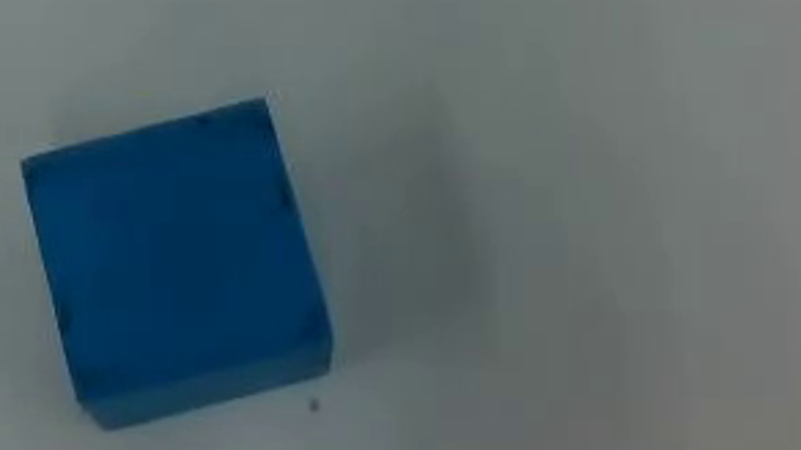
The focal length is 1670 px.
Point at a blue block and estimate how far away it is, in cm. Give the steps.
Location: (176, 259)
Opposite edges: (53, 298), (303, 233)
Span in pixels = √((303 − 53)² + (298 − 233)²) = 258 px
True span ≈ 4.8 cm
Distance from the camera = focal length × true span / span in pixels = 1670 × 4.8 / 258 = 31.1 cm
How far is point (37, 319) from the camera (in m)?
0.358
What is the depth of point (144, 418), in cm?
34.5
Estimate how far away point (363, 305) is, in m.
0.355
